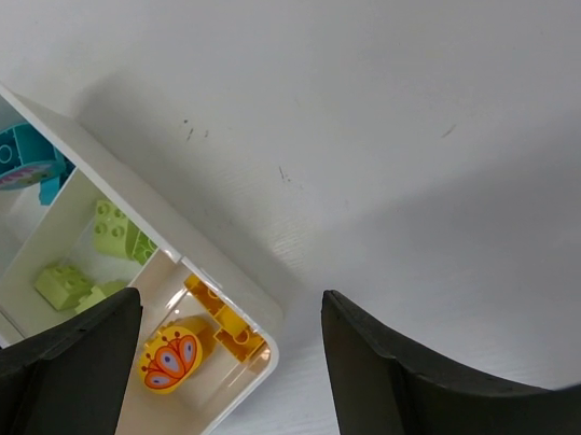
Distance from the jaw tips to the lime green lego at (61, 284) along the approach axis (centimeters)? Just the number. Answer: 12.0
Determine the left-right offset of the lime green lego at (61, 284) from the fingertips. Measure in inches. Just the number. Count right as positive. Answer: -5.9
